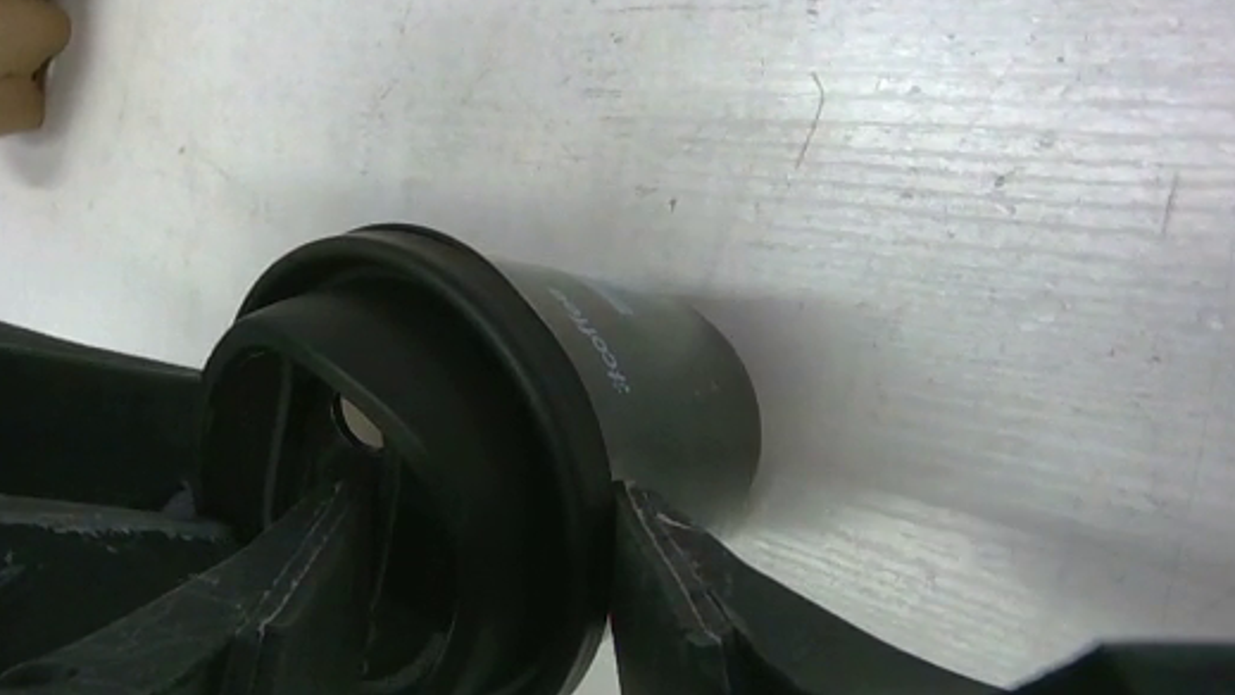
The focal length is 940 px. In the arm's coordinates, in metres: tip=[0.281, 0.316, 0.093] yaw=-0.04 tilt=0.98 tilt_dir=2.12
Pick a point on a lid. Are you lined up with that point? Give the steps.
Lid: at (538, 467)
Going straight down, the gripper lands at: (478, 471)
Offset right in the image ≈ 0.017 m
Offset up in the image ≈ 0.004 m
Image right, in the arm's axes = (cos(yaw), sin(yaw)) = (cos(-0.04), sin(-0.04)) = (0.999, -0.040)
Image up, in the arm's axes = (-sin(yaw), cos(yaw)) = (0.040, 0.999)
Move = offset right × image right + offset up × image up = 0.017 × (0.999, -0.040) + 0.004 × (0.040, 0.999) = (0.017, 0.003) m
Goal = tip + move = (0.281, 0.316) + (0.017, 0.003) = (0.298, 0.319) m
Distance to move = √(0.017² + 0.003²) = 0.017 m
Lined up (within 0.02 m)? 0.017 < 0.02, so yes
